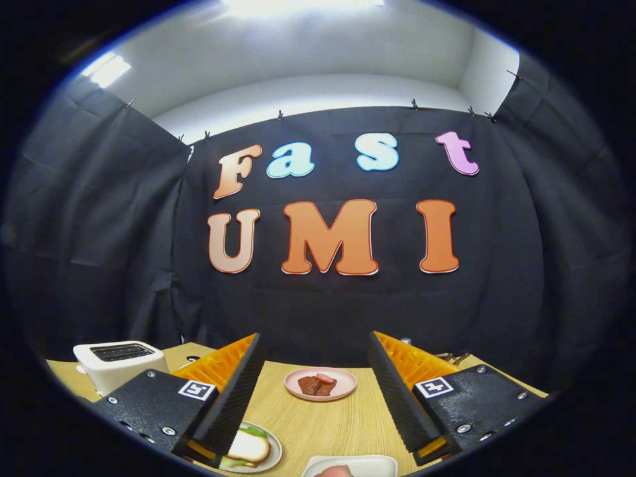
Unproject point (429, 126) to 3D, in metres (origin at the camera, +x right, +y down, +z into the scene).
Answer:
(0.559, -0.652, 0.852)

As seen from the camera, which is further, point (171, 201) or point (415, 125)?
point (171, 201)

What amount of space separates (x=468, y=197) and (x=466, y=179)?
100 millimetres

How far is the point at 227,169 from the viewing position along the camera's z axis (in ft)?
3.625

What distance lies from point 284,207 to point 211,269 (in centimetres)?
52.6

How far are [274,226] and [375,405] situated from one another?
2.750 ft

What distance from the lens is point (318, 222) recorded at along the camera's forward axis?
86.7cm

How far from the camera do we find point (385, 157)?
870mm

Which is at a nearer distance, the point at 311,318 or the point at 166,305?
the point at 311,318

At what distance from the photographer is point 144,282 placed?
871 millimetres

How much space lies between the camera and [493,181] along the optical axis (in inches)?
28.05

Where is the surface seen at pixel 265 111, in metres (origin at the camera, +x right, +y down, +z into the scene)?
(-0.360, -1.027, 1.250)

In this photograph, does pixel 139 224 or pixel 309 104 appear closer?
pixel 139 224

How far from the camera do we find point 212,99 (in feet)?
4.721

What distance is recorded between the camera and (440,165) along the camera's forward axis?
2.616 ft

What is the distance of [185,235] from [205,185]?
1.162ft

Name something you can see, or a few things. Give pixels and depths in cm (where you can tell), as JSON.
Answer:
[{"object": "wooden table", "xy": [317, 424]}, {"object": "white toaster", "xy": [118, 363]}, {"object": "white tray", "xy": [361, 464]}, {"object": "pink plate", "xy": [320, 384], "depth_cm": 46.3}]

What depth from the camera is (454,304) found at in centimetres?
66.5
